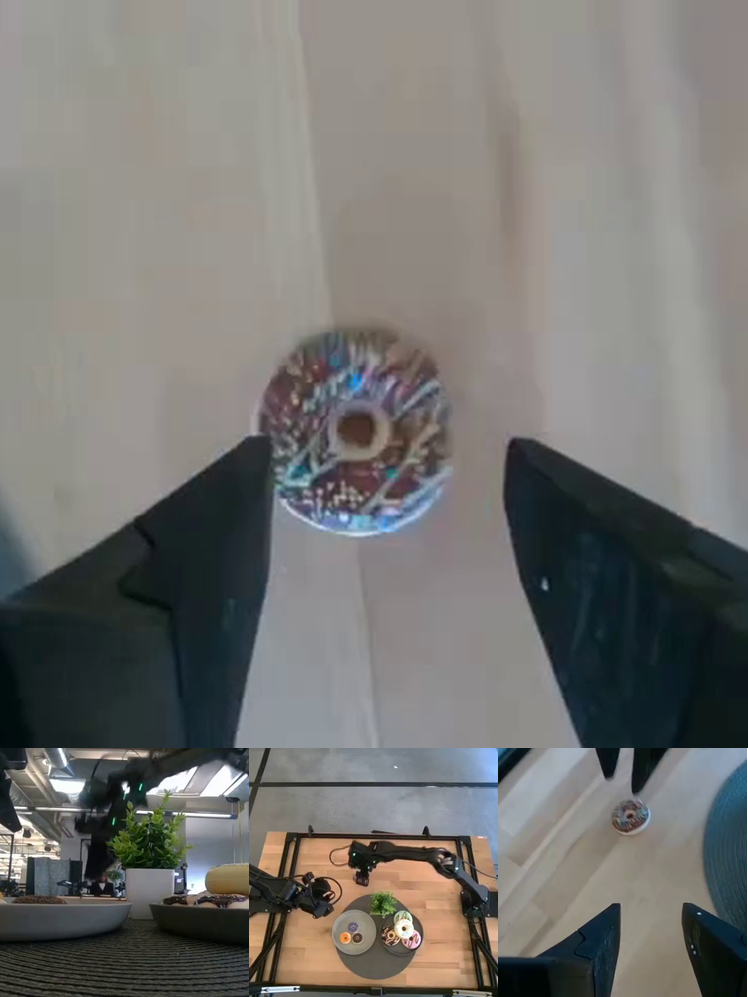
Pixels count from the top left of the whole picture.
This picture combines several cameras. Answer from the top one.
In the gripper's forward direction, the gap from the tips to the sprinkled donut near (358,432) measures 6 cm.
